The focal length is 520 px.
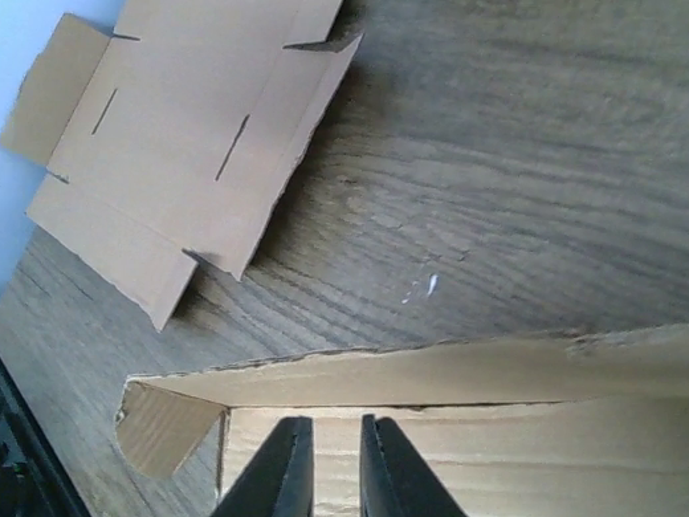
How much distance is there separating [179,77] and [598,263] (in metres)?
0.42

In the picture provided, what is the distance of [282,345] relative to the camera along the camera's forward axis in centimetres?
32.2

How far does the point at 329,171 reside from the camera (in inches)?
13.67

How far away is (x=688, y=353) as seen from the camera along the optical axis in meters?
0.09

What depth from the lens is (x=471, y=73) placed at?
30.7 cm

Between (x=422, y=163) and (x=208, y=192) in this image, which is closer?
(x=422, y=163)

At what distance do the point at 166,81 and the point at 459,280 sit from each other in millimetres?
393

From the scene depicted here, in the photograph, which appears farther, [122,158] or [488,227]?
[122,158]

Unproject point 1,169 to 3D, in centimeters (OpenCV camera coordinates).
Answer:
(-41.2, -10.8, 60.3)

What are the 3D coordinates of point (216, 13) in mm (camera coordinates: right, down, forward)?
(-124, -237, 495)

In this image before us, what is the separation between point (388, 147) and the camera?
12.78 inches

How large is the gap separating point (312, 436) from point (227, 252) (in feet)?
0.99

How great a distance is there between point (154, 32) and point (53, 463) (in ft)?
1.47

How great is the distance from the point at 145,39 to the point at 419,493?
0.63 m

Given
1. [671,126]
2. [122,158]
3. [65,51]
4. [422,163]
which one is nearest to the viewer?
[671,126]

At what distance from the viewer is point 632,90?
0.817ft

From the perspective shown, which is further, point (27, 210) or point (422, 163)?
point (27, 210)

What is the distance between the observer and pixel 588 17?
274 mm

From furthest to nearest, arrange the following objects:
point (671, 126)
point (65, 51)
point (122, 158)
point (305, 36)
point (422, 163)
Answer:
point (65, 51) > point (122, 158) > point (305, 36) > point (422, 163) > point (671, 126)

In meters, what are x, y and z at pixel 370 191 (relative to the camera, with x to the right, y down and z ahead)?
(0.016, -0.041, 0.322)

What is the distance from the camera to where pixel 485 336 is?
25.1cm

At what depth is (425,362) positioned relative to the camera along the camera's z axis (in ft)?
0.39

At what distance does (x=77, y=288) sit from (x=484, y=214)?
0.40 meters
